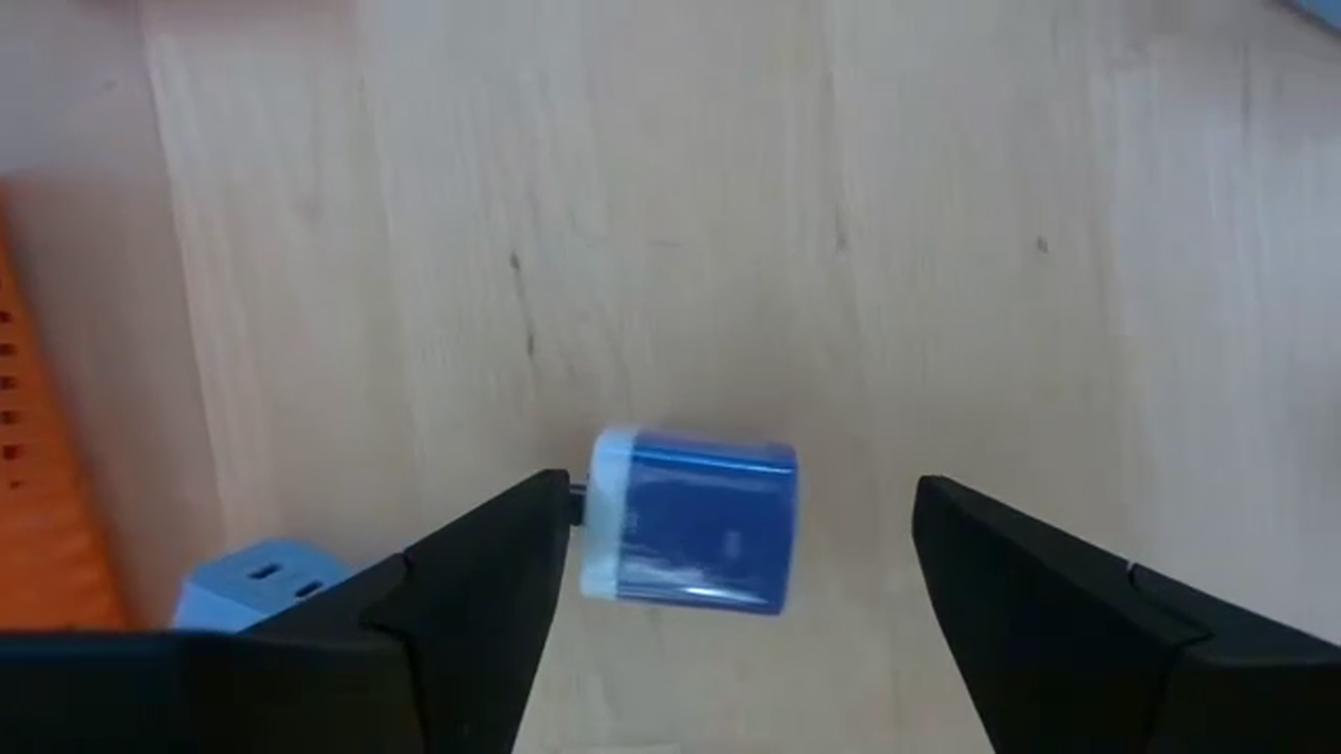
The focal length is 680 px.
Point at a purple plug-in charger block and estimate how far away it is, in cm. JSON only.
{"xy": [692, 495], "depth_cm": 11.1}
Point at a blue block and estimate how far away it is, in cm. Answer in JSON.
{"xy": [248, 585], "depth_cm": 12.8}
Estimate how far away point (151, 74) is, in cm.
14.4
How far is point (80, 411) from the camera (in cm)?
15.0
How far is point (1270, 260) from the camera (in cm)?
12.6
